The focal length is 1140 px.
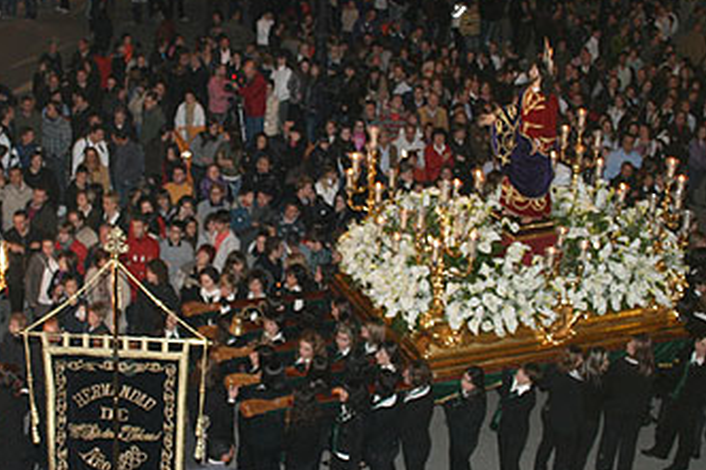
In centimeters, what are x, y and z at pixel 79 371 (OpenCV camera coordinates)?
(-204, 102, 847)

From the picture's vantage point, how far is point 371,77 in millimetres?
18827

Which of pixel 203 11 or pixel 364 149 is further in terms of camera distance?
pixel 203 11

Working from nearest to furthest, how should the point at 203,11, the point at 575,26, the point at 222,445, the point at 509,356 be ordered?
the point at 222,445, the point at 509,356, the point at 575,26, the point at 203,11

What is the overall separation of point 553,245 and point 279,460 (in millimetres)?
4529

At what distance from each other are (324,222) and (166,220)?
1.96m

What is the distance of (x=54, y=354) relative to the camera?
27.4ft

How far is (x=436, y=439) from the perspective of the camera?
1243 cm

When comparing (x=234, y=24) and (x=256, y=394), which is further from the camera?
(x=234, y=24)

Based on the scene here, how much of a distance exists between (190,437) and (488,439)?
340cm

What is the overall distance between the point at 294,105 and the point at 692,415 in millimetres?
8114

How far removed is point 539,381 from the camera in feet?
38.9

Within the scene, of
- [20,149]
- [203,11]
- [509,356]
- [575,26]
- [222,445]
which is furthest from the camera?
[203,11]

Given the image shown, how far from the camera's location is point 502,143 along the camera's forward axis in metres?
13.7

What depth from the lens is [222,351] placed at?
11293mm

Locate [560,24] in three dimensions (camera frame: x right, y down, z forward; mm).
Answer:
(4284, -4375, 23925)

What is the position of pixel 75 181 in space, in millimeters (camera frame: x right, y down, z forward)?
(-3412, -651, 13822)

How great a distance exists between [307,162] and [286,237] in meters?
2.48

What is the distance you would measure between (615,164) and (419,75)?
13.5 feet

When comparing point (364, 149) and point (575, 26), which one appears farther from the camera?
point (575, 26)

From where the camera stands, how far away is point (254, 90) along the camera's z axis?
17.7 metres

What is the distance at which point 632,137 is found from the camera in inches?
650

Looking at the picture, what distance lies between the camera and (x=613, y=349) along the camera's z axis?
12.9m
